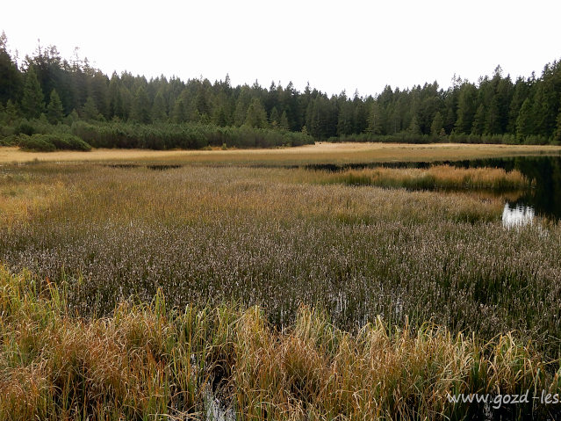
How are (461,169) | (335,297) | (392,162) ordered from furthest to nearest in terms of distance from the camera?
1. (392,162)
2. (461,169)
3. (335,297)

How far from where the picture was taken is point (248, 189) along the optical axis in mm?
17471

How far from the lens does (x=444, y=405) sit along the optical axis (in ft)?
11.1

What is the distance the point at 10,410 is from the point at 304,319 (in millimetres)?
2846

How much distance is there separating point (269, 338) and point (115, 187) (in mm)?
15425

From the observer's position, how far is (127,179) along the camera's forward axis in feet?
66.3

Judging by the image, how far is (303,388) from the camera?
12.1 feet

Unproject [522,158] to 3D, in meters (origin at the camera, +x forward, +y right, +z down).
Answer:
(46.49, 29.76, -6.38)

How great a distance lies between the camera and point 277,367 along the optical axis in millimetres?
3550

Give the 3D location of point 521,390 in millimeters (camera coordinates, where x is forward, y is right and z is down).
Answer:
(3593, 2284, 1712)

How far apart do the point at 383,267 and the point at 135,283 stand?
4329 mm

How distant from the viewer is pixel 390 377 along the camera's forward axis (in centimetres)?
346

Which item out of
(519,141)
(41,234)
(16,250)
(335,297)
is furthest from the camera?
(519,141)

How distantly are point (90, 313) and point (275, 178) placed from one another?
17684 millimetres

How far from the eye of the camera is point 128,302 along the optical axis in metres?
4.92

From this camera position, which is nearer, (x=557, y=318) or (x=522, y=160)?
(x=557, y=318)

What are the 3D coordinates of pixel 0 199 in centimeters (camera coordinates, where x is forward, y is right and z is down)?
(1299, -1013, -41)

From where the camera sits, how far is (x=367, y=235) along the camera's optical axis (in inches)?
356

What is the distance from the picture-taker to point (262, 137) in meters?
70.0

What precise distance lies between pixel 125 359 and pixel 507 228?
1012 centimetres

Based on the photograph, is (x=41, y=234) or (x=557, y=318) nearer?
(x=557, y=318)

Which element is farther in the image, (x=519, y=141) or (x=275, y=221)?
(x=519, y=141)

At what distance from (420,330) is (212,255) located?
402 centimetres
